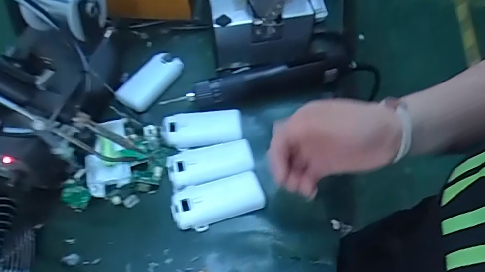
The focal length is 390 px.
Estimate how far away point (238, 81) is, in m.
0.483
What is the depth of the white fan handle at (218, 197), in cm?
42.2
